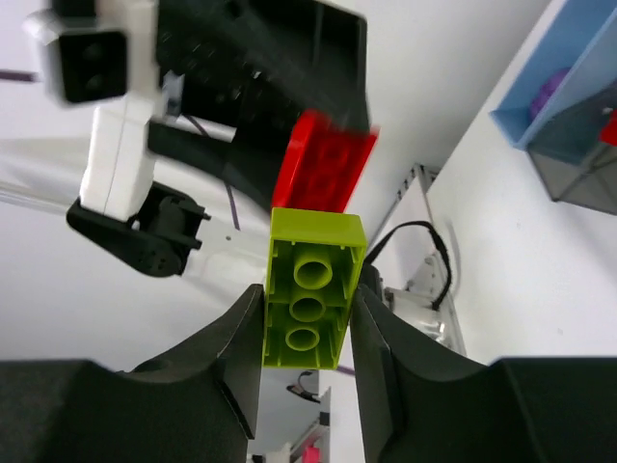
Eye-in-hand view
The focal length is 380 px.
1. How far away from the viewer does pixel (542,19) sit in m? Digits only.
0.485
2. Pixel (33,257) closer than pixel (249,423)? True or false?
False.
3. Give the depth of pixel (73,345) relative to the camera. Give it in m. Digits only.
1.349
